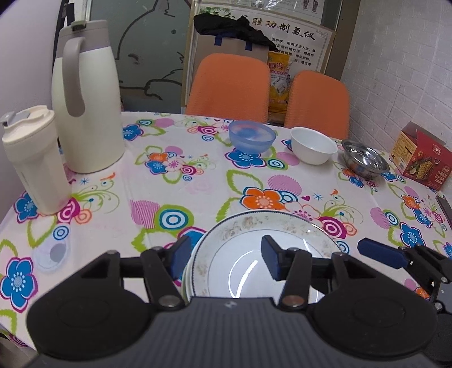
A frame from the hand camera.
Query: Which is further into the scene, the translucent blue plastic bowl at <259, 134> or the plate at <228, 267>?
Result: I'd go with the translucent blue plastic bowl.
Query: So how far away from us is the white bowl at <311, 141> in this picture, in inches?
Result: It's about 18.6 in away.
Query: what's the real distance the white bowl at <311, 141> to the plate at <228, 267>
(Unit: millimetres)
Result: Close to 382 mm.
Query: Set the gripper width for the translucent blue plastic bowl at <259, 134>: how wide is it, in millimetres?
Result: Roughly 85 mm.
